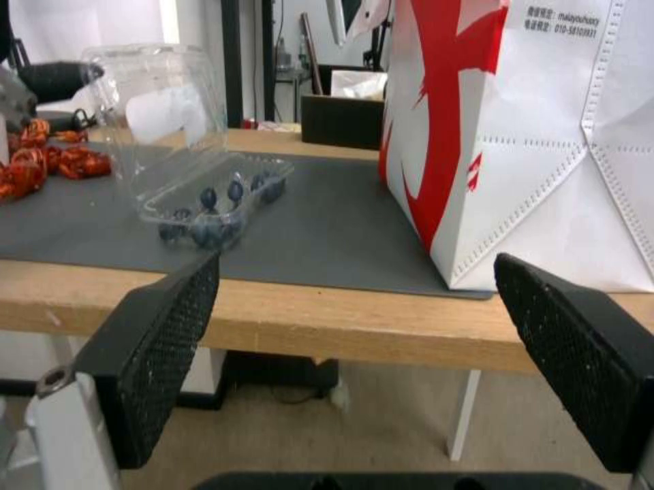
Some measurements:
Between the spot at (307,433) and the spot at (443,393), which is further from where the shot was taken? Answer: spot at (443,393)
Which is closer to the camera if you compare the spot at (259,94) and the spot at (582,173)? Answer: spot at (582,173)
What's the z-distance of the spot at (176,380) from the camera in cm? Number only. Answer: 8.8
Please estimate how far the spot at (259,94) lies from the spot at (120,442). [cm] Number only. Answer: 141.3
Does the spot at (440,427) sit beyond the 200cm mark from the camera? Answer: Nope
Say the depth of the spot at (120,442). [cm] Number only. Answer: 6.9
